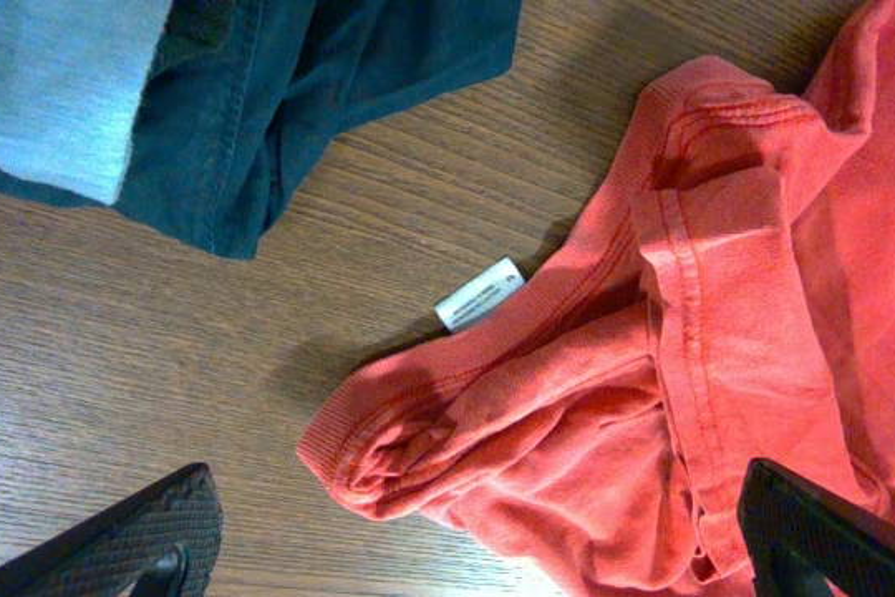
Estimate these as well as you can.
1. pointing at the dark blue garment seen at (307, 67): required horizontal and vertical move
Reply in plain English.
I'd say 4.7 centimeters left and 6.5 centimeters up.
2. pointing at the light blue-grey fabric seen at (53, 57): required horizontal and vertical move
Reply in plain English.
I'd say 7.9 centimeters left and 6.9 centimeters up.
3. How far forward must the end effector still travel before its fingertips come level with the small white tag? Reply in plain English.
11.0 centimeters.
